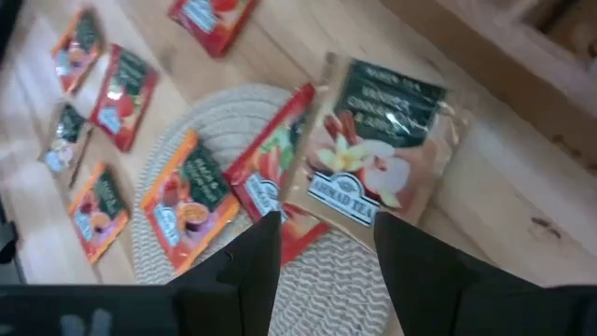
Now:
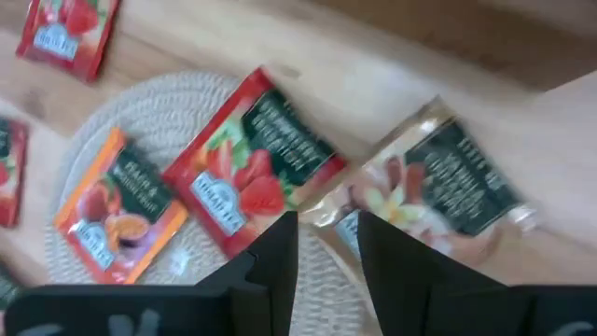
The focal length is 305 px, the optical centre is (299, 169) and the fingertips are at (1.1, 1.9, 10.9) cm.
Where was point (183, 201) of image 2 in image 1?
[237, 195]
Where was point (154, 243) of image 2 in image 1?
[211, 229]
